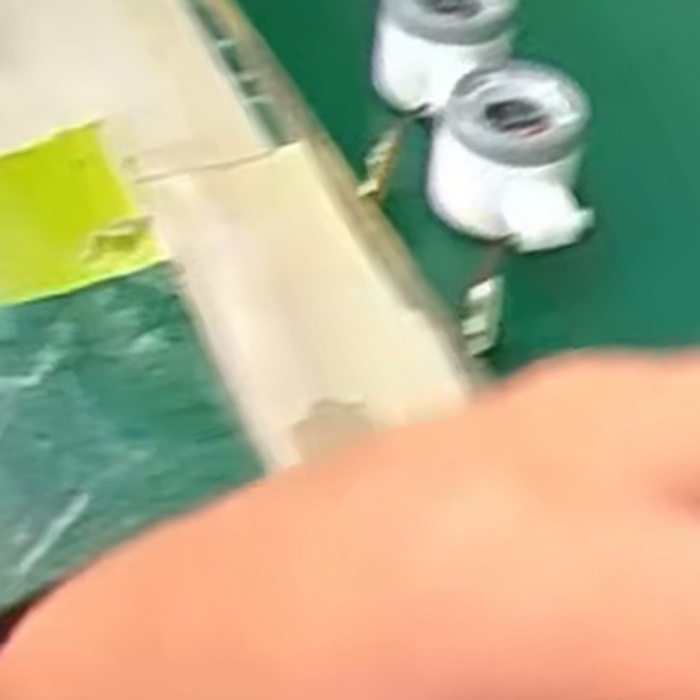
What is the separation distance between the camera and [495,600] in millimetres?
155

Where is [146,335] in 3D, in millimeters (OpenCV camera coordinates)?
(-77, -6, 603)

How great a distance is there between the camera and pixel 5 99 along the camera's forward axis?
725mm

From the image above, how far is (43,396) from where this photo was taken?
58.5cm

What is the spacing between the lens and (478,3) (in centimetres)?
72.0

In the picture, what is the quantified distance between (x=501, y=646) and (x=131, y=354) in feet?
1.49

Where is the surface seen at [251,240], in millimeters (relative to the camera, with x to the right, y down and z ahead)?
(-43, -48, 704)

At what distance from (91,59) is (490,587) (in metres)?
0.62

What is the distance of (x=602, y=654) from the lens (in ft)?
0.49

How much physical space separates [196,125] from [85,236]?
0.283 ft

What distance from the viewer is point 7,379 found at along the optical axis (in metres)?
0.59

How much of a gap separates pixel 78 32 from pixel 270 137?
0.400ft

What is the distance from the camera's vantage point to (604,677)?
151 millimetres

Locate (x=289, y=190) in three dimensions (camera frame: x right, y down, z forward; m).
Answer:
(-0.026, -0.069, 0.694)

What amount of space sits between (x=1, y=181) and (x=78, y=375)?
112 mm

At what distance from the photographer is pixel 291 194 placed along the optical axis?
695 millimetres

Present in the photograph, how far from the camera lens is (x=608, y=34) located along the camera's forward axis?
1512mm
